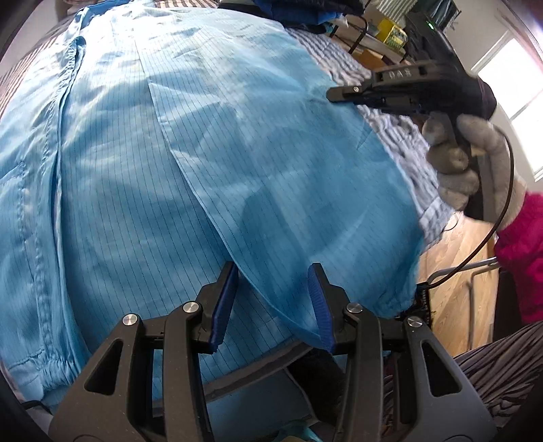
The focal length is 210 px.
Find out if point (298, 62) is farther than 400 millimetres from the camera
nope
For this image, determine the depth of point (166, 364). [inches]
1.8 inches
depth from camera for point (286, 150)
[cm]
16.6 centimetres
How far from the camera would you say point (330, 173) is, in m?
0.173 metres
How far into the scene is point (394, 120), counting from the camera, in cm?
28.4 centimetres
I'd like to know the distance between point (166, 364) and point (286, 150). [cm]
16.1 centimetres
